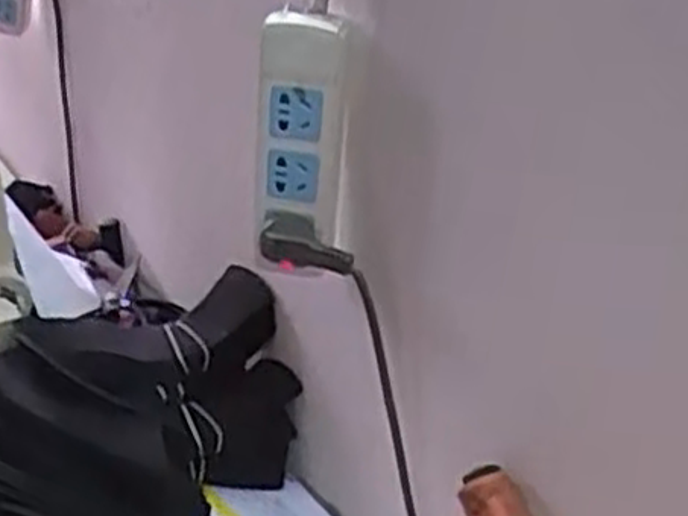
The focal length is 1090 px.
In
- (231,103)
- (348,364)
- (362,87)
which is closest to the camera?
(362,87)

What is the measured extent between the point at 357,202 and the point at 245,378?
0.26 metres

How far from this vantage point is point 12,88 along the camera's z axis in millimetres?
1347

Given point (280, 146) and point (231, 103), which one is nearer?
point (280, 146)

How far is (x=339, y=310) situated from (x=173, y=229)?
452 mm

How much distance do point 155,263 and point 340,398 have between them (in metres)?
0.49

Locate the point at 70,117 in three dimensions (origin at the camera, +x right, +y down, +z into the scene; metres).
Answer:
(-0.304, -0.155, 1.204)

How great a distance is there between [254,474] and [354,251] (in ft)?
0.85

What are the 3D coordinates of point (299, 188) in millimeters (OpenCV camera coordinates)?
(-29, -44, 709)

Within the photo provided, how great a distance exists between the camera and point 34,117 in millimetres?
1290

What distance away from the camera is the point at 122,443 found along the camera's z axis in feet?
2.42

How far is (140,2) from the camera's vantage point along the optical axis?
3.237 ft

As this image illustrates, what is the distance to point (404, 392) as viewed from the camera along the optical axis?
0.70 m

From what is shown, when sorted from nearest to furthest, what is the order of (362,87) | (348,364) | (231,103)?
(362,87) < (348,364) < (231,103)

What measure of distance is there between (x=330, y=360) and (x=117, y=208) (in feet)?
1.65

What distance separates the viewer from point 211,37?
0.91 meters

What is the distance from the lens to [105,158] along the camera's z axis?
120.1cm

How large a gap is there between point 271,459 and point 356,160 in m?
0.30

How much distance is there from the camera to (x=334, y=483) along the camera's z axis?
0.83 meters

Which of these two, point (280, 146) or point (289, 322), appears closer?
point (280, 146)

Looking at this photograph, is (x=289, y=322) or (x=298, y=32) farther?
(x=289, y=322)

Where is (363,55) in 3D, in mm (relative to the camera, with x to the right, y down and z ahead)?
(11, -126, 689)

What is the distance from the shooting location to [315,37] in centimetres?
65.0
